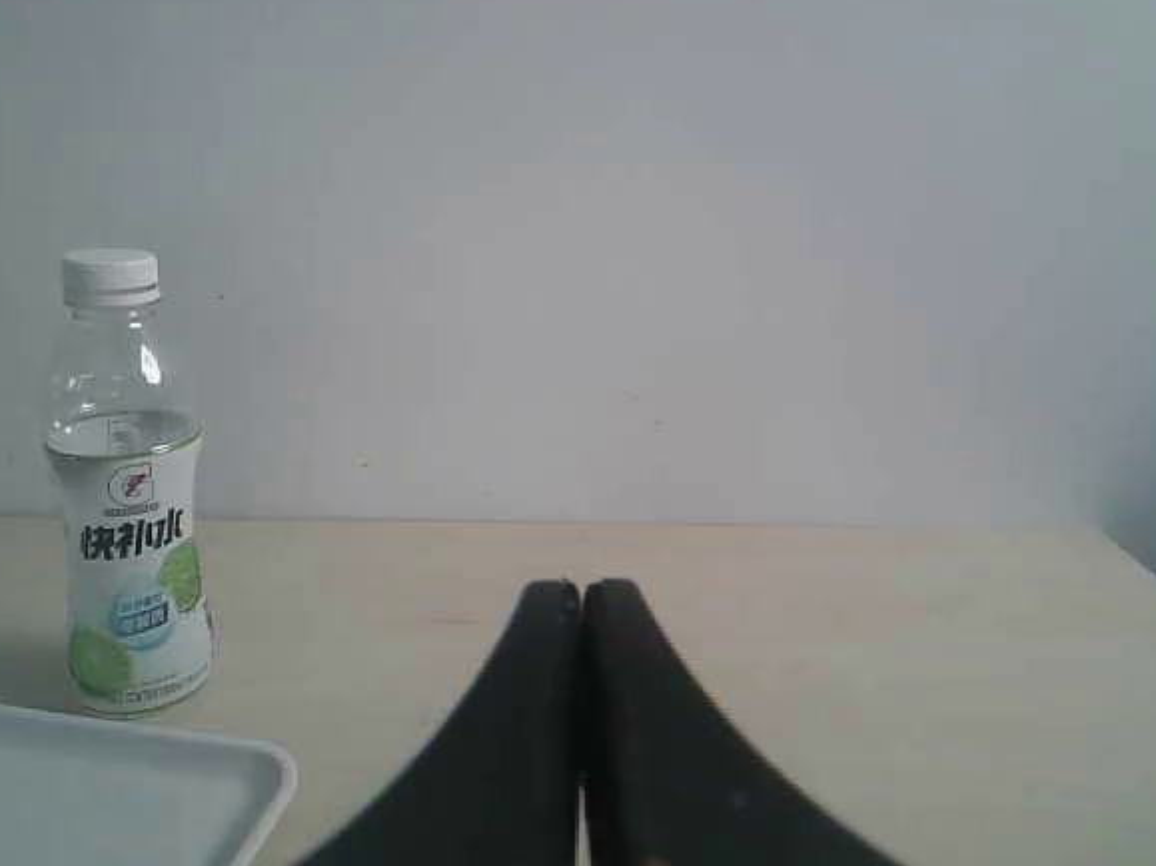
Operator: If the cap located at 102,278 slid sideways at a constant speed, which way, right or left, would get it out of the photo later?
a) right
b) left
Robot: a
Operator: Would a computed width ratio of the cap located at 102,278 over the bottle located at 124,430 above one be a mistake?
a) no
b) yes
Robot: b
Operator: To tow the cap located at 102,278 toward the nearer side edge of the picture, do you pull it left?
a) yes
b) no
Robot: a
